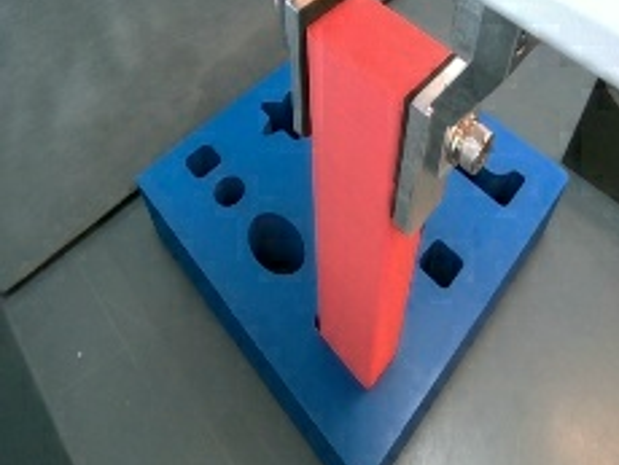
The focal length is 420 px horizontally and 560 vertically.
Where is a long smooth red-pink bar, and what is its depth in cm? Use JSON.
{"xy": [364, 57], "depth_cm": 12.2}
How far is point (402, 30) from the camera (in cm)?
12.7
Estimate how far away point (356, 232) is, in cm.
16.2
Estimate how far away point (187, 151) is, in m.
0.32
